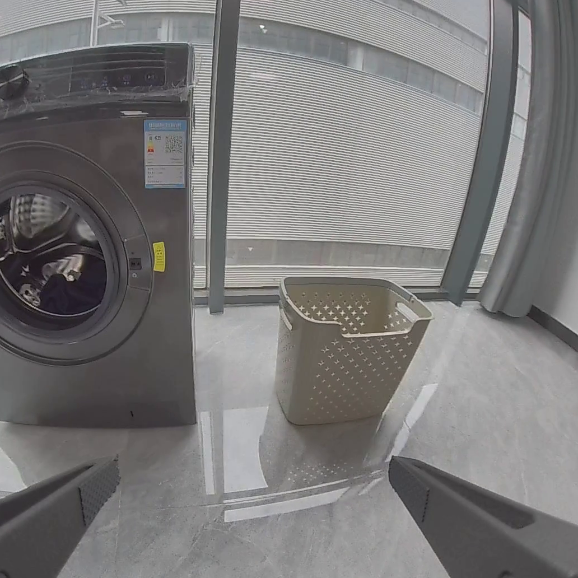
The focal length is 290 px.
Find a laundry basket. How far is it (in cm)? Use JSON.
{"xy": [333, 366], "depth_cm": 66.7}
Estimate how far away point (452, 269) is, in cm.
156.3
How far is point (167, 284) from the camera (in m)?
0.531
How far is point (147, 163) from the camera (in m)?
0.421
